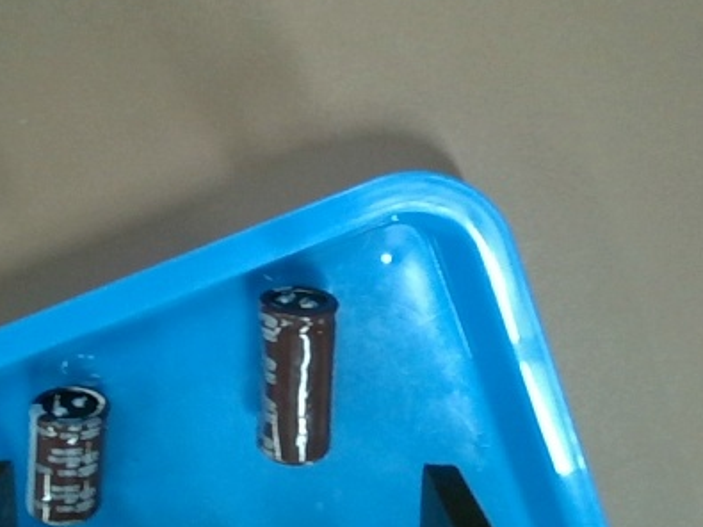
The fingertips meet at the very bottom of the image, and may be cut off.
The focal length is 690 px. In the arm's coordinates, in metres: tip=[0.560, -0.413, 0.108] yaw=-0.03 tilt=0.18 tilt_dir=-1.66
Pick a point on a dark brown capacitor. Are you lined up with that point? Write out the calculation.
Dark brown capacitor: at (298, 314)
Where the gripper would land: (238, 323)
Error right in the image ≈ 0.023 m
Error up in the image ≈ 0.015 m
Image right, in the arm's axes = (cos(yaw), sin(yaw)) = (cos(-0.03), sin(-0.03)) = (1.000, -0.030)
Image up, in the arm's axes = (-sin(yaw), cos(yaw)) = (0.030, 1.000)
Move = error right · image right + error up · image up = 0.023 · (1.000, -0.030) + 0.015 · (0.030, 1.000) = (0.023, 0.014) m
Target = tip + move = (0.560, -0.413) + (0.023, 0.014) = (0.583, -0.399) m
Length of the move = √(0.023² + 0.014²) = 0.027 m
Lined up (within 0.02 m)? 0.027 ≥ 0.02, so no
